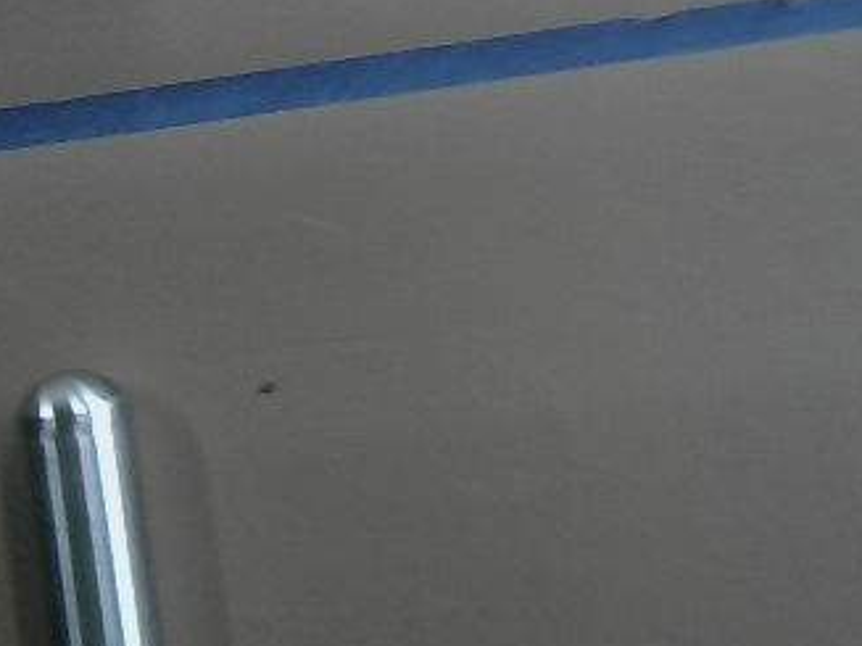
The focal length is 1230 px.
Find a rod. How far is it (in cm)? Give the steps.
Location: (72, 415)
Edge pixels: (61, 633), (150, 620)
Apparent size = √((150 - 61)² + (633 - 620)²) = 90 px
Physical size ≈ 1.9 cm
Depth = focal length · physical size / apparent size = 1230 · 1.9 / 90 = 26.0 cm
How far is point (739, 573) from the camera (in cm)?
27.6
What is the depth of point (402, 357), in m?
0.28
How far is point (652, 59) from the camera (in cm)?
27.6
